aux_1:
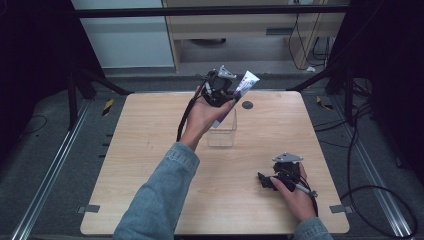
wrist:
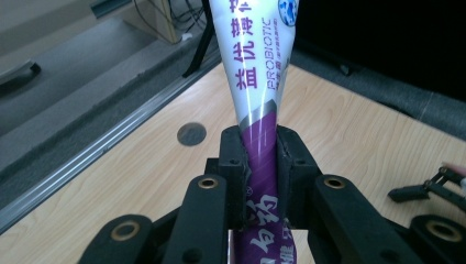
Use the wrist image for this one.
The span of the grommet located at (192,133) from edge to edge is 1.9 inches.
